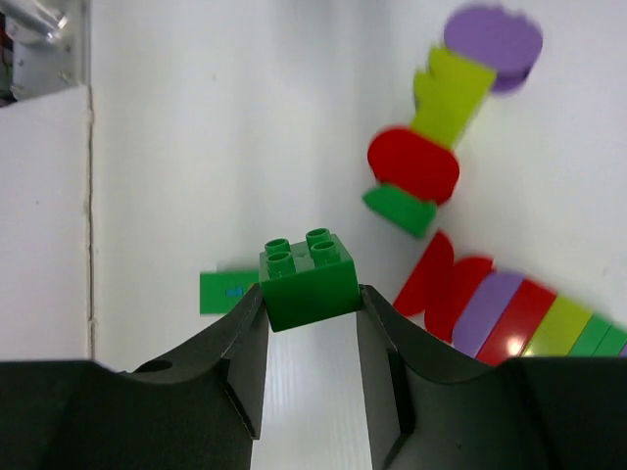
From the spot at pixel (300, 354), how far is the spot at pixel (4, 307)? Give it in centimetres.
29.8 cm.
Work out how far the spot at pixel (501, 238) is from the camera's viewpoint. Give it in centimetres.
26.3 cm.
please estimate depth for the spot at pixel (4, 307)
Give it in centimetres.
36.5 cm.
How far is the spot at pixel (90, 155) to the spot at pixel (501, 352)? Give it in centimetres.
38.3 cm.
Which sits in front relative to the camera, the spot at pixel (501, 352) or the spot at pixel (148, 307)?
The spot at pixel (501, 352).
